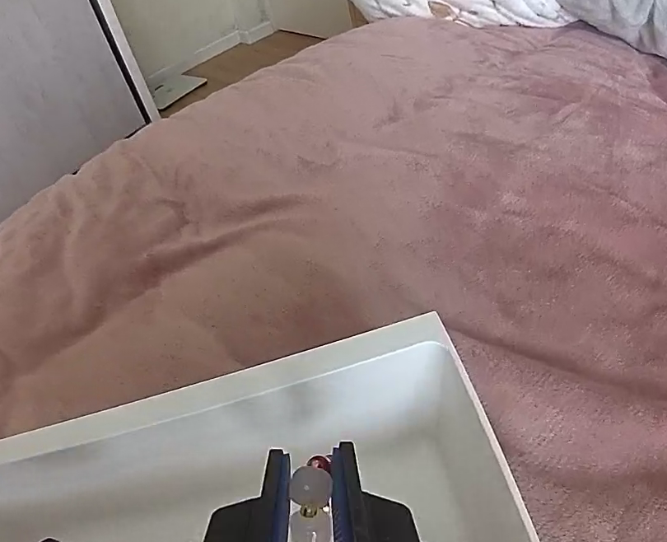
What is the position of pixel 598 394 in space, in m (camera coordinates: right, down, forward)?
(0.166, 0.072, 0.278)

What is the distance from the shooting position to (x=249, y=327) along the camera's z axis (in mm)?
348

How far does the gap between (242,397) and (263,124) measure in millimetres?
361

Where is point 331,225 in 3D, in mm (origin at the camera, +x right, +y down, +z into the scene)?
(-2, -37, 405)

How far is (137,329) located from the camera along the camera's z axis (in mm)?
361

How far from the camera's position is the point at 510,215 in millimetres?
397

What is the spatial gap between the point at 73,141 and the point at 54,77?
0.755 ft

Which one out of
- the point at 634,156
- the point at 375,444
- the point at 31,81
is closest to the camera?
the point at 375,444

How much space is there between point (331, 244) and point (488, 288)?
0.12 meters

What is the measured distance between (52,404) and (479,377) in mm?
301

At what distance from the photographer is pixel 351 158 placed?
45.8cm

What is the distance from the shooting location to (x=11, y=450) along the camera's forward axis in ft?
0.65

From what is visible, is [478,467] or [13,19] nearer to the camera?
[478,467]

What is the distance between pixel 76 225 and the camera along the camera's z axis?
42.4 cm

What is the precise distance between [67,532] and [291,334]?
7.99 inches

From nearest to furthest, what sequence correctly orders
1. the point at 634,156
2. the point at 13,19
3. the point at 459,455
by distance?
the point at 459,455 < the point at 634,156 < the point at 13,19

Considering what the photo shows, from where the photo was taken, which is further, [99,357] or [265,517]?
[99,357]

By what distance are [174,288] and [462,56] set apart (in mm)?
450

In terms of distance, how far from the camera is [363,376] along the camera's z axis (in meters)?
0.22

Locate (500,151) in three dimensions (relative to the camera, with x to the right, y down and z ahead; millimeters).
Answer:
(156, -115, 450)

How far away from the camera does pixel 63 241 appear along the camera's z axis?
0.41m

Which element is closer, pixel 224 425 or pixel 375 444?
pixel 224 425

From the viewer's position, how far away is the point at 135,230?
420 millimetres
